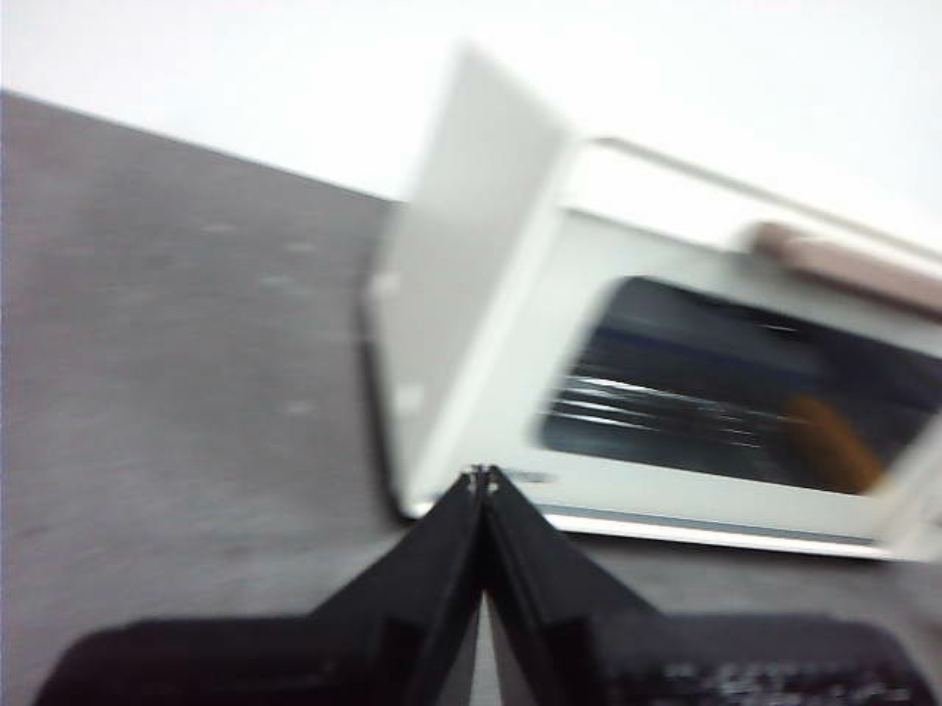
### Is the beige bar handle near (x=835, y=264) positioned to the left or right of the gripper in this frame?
Right.

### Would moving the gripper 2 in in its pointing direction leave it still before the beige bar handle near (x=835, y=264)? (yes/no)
Yes.

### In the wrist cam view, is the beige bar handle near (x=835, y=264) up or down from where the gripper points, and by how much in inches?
0.6 in up.

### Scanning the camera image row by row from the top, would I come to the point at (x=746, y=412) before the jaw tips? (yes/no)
Yes.

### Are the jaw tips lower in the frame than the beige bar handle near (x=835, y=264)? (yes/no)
Yes.

